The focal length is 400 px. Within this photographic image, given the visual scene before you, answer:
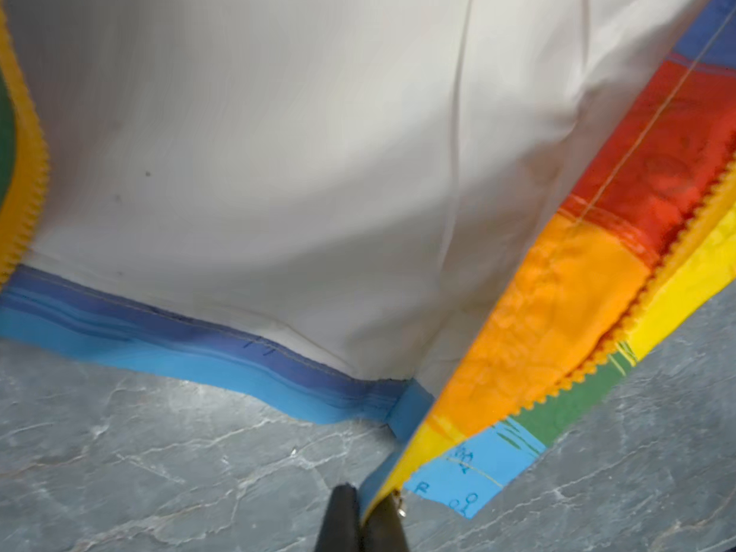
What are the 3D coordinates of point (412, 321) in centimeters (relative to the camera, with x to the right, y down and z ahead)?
(1.7, 1.7, 15.8)

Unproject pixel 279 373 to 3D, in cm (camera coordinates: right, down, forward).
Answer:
(-3.3, 3.4, 14.6)

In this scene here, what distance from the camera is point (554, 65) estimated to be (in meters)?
0.142

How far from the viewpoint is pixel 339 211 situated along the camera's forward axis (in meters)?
0.136

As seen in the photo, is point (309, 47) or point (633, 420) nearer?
point (309, 47)

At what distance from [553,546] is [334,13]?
26.7 centimetres

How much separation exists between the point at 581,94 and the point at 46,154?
0.172m

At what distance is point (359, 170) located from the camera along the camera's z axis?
0.438 feet

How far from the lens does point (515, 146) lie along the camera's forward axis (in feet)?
0.482

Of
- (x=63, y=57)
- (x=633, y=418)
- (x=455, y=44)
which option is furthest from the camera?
(x=633, y=418)

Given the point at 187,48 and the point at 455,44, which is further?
the point at 455,44

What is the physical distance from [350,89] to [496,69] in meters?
0.051

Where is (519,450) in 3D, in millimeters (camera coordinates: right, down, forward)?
(59, 64, 160)

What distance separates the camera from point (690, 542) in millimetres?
279

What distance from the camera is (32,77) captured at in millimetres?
102

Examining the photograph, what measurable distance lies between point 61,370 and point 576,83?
19.4 centimetres

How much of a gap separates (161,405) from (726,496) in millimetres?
357

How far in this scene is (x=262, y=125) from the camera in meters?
0.121

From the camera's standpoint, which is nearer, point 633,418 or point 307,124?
point 307,124

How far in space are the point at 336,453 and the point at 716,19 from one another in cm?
20.4

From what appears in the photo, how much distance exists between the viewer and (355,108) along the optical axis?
12.8 centimetres

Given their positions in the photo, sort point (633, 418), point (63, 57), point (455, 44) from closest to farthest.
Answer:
point (63, 57) < point (455, 44) < point (633, 418)

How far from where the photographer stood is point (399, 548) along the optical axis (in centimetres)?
7.4
